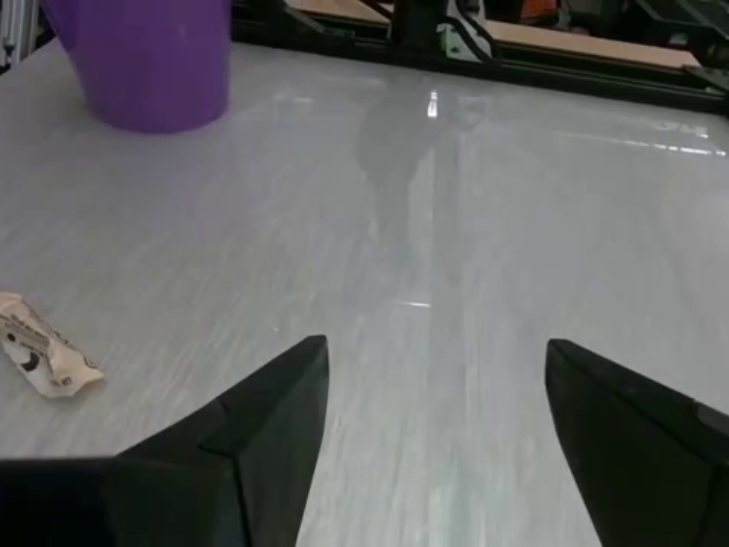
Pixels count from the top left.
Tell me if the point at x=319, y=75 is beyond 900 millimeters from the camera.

No

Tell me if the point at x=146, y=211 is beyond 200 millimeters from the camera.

Yes

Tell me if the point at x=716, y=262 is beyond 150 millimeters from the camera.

Yes

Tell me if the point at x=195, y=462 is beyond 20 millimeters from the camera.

Yes

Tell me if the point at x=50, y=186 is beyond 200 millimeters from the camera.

Yes

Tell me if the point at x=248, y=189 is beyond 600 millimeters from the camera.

No

